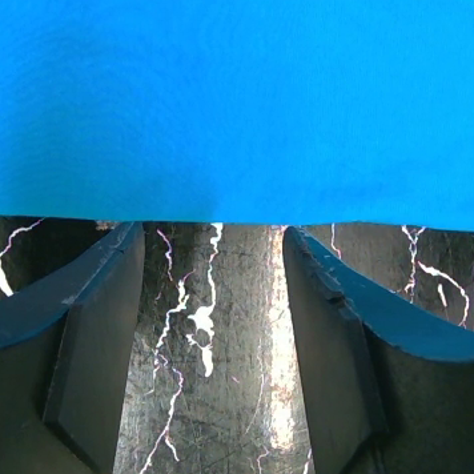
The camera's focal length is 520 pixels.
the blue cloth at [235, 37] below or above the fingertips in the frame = above
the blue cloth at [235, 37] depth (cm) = 20
